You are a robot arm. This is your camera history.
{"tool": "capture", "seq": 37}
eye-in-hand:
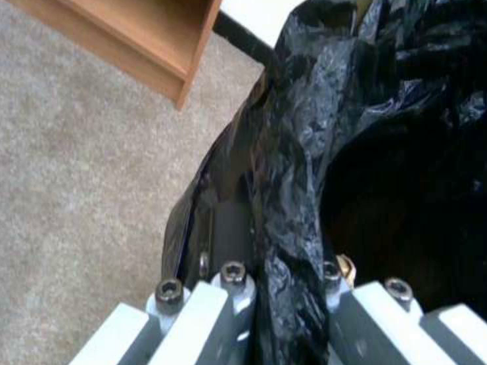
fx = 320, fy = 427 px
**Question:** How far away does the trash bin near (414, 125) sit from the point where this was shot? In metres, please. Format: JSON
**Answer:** {"answer_m": 0.192}

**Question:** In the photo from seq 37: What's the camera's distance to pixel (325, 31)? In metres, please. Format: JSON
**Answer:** {"answer_m": 0.111}

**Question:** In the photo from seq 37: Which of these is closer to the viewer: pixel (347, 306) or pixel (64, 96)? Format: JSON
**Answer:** {"answer": "pixel (347, 306)"}

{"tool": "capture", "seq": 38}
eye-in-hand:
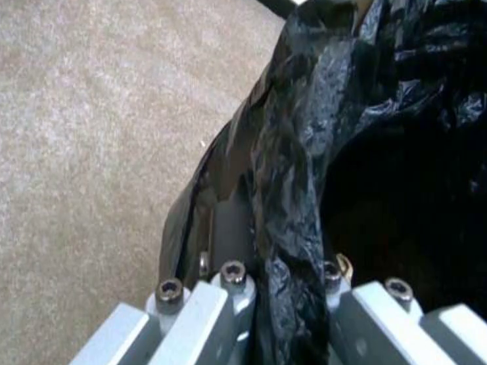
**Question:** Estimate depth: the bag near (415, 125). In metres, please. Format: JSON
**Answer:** {"answer_m": 0.189}

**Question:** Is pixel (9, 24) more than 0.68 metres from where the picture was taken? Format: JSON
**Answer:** {"answer": false}

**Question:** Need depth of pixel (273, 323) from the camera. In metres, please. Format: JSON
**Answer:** {"answer_m": 0.085}

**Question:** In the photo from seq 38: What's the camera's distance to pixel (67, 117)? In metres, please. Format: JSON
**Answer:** {"answer_m": 0.456}

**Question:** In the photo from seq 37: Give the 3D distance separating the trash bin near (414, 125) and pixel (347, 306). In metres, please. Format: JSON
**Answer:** {"answer_m": 0.136}

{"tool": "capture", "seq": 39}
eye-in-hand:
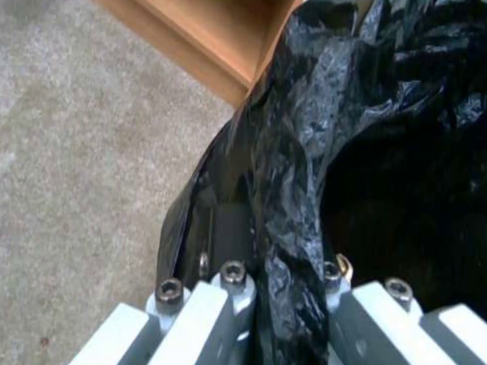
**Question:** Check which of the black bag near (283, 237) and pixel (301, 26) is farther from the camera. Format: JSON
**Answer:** {"answer": "pixel (301, 26)"}

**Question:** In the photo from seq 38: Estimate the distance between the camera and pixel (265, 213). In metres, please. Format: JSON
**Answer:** {"answer_m": 0.096}

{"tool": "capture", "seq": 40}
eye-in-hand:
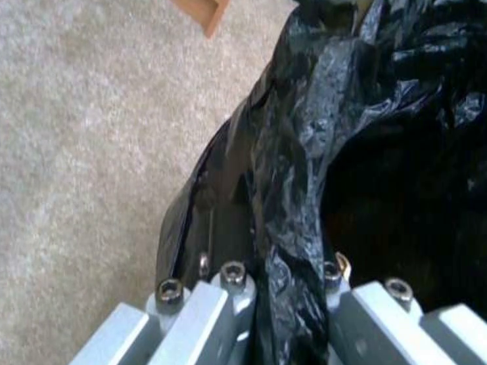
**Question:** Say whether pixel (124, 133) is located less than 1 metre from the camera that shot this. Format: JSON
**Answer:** {"answer": true}

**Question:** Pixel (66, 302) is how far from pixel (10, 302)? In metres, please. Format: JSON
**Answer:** {"answer_m": 0.049}

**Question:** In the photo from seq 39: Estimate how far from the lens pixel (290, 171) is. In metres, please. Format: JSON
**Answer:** {"answer_m": 0.097}

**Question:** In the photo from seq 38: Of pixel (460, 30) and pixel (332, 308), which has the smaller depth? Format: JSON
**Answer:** {"answer": "pixel (332, 308)"}

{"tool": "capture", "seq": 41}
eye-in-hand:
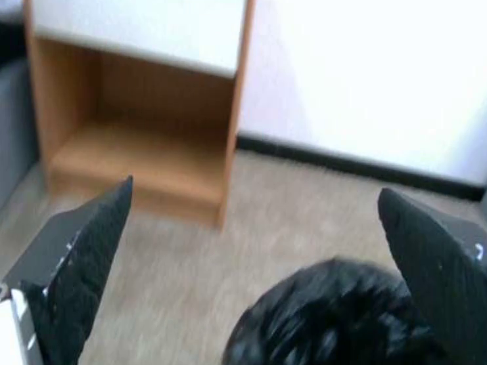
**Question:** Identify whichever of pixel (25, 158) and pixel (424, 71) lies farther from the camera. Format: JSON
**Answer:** {"answer": "pixel (424, 71)"}

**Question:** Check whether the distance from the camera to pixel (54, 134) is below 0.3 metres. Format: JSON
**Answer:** {"answer": false}

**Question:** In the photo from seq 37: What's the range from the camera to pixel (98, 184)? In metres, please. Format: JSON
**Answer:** {"answer_m": 0.487}

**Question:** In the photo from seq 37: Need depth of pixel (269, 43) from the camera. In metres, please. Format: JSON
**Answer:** {"answer_m": 0.930}

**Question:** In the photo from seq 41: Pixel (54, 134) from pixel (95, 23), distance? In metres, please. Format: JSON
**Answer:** {"answer_m": 0.224}

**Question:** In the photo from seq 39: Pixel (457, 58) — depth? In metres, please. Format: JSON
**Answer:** {"answer_m": 0.168}

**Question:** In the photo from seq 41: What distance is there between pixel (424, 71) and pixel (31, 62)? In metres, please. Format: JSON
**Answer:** {"answer_m": 0.961}

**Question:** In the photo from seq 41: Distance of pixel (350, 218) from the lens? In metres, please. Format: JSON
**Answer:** {"answer_m": 0.873}

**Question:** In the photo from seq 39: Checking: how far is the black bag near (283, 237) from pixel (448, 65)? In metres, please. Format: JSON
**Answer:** {"answer_m": 0.133}

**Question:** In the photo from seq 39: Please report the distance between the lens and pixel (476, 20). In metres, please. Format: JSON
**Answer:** {"answer_m": 0.158}

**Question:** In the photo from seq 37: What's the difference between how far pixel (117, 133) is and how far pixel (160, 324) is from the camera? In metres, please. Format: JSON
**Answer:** {"answer_m": 0.469}

